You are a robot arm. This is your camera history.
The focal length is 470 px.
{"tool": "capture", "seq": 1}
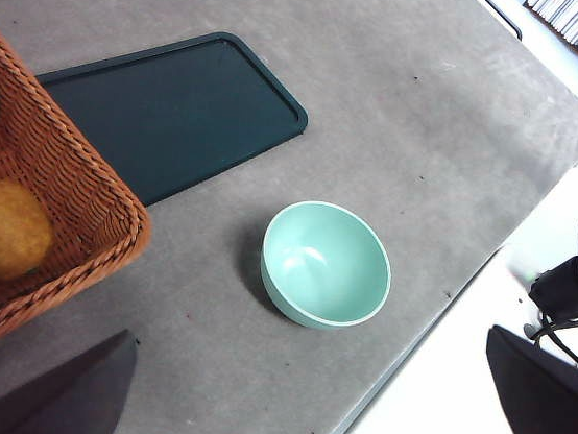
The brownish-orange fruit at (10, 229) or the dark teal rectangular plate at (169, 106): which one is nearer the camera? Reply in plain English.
That's the brownish-orange fruit.
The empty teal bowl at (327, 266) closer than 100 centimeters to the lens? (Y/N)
Y
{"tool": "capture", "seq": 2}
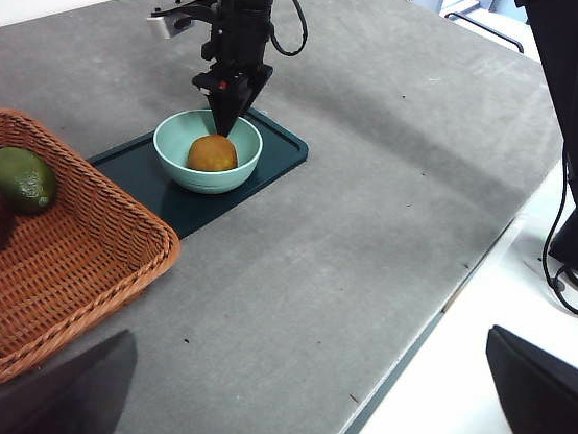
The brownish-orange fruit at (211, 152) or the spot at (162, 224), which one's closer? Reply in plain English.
The spot at (162, 224) is closer.
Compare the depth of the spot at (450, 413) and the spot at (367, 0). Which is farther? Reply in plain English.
Looks like the spot at (367, 0).
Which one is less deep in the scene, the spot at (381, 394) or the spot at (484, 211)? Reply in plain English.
Going with the spot at (381, 394).
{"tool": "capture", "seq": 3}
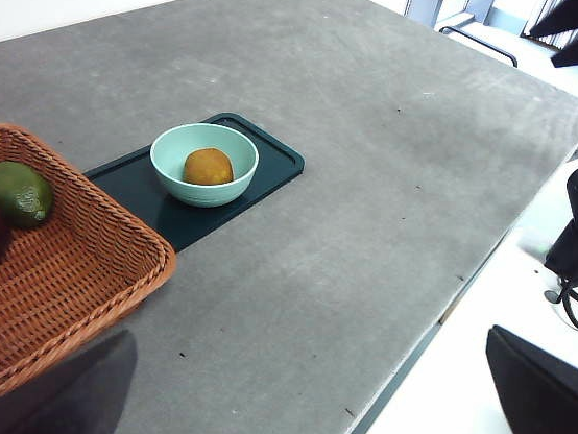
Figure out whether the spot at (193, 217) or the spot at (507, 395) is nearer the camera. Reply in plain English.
The spot at (507, 395), I think.
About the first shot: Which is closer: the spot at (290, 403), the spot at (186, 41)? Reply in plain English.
It looks like the spot at (290, 403) is nearer.
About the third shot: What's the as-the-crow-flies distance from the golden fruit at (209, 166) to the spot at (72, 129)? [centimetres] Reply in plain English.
They're about 23 centimeters apart.
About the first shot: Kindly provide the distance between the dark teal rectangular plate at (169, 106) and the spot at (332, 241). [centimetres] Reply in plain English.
The distance is about 22 centimeters.
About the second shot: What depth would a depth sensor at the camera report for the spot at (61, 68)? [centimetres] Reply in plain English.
Maybe 72 centimeters.
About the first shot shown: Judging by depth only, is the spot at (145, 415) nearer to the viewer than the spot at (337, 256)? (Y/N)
Y
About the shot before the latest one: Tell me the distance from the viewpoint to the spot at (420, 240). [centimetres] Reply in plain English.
Roughly 56 centimeters.
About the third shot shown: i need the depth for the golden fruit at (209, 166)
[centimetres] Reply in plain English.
Approximately 55 centimeters.
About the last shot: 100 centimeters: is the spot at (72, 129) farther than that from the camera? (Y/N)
N
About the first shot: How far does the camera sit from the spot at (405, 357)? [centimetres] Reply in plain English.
Close to 45 centimeters.
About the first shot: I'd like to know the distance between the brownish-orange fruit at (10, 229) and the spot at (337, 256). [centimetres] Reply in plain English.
Somewhere around 27 centimeters.
